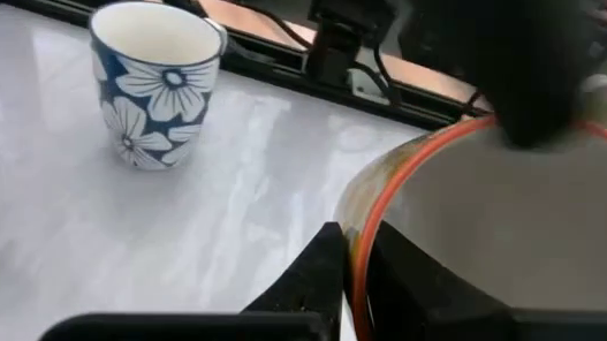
1. Is point (167, 296) nearer the camera than the mug at (517, 228), or is it the reverse?
the mug at (517, 228)
2. How far does point (99, 195) lie from the point of view of this shot (millimetres)?
approx. 272 millimeters
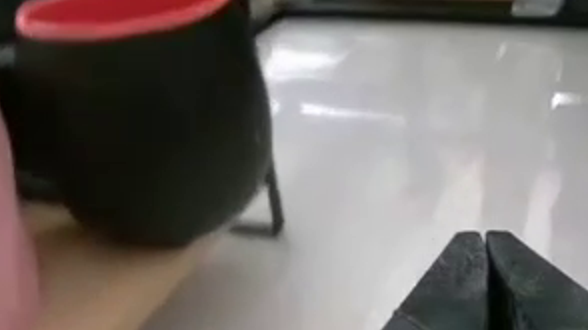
3. Is point (321, 203) nearer the camera than point (225, 157), or is it the reverse?
point (225, 157)
4. How far does point (459, 99) lie from the point of view of this shot (millimetres)?
approx. 531 millimeters
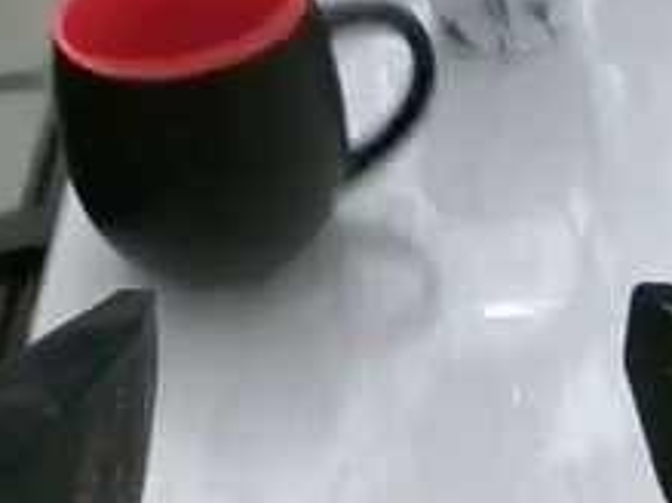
5. Is point (1, 96) nearer the camera than point (661, 440), or is it the reverse?
point (661, 440)
6. How far does point (133, 124) lie from the point of view of this shot (millimetres)?
approx. 301 millimeters
